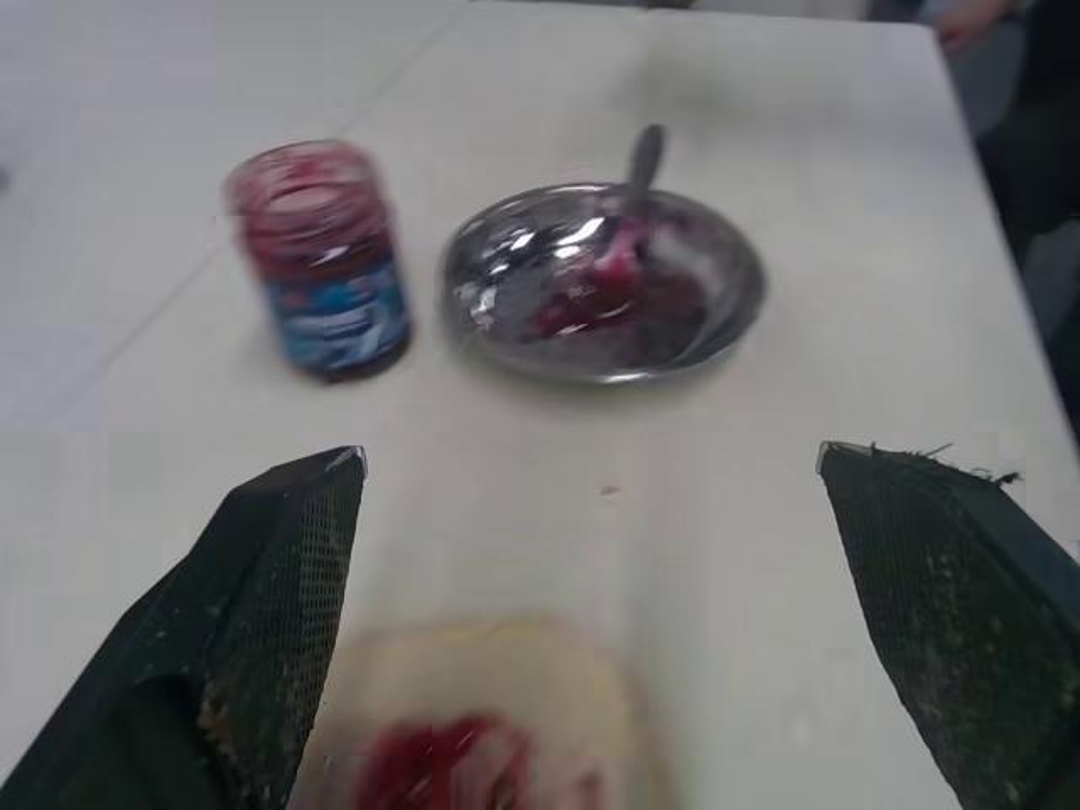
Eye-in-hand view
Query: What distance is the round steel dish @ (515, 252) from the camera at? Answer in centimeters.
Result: Approx. 30.2 cm
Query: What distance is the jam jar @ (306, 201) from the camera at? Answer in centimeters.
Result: Approx. 22.6 cm
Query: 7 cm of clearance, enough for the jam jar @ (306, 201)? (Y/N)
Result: Y
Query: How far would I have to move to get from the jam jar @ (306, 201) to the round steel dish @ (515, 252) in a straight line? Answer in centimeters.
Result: Approx. 10.2 cm
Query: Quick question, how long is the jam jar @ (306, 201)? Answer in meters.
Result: Approx. 0.089 m
